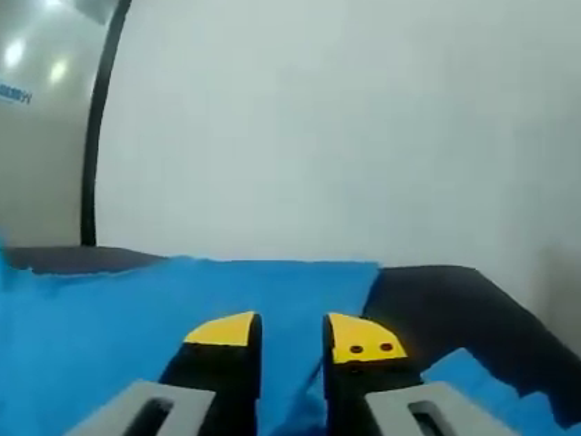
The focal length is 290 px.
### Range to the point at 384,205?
609 mm

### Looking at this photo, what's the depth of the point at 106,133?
990 mm

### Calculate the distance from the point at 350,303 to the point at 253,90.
604 mm

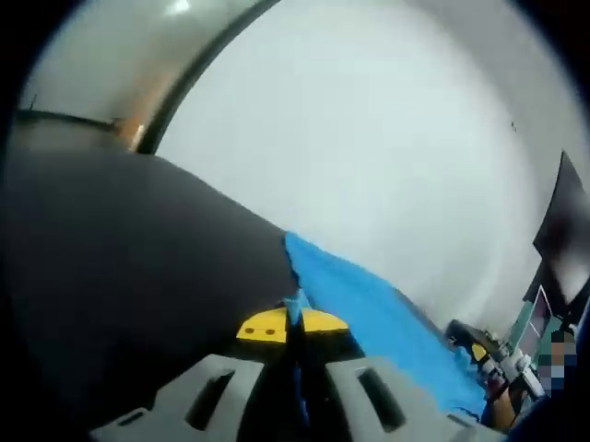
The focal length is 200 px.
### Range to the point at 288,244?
506 mm

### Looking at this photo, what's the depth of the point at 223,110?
572 mm

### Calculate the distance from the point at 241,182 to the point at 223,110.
275 mm

